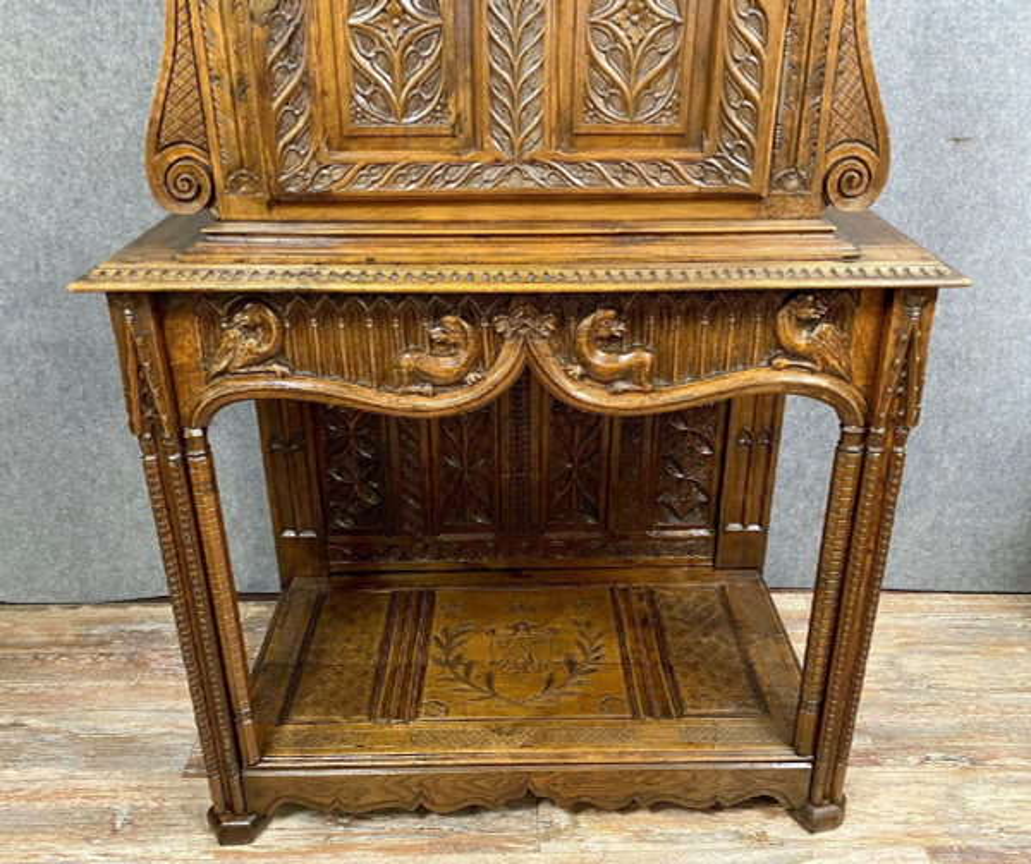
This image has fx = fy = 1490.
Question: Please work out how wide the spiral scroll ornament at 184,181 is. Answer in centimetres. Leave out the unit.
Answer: 7.9

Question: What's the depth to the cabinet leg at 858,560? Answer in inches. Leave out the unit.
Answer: 75.3

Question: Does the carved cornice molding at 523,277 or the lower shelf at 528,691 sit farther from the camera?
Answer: lower shelf

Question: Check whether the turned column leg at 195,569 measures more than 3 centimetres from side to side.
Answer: yes

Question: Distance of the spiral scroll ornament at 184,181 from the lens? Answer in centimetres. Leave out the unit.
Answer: 176.0

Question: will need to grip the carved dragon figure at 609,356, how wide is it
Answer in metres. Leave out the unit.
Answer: 0.087

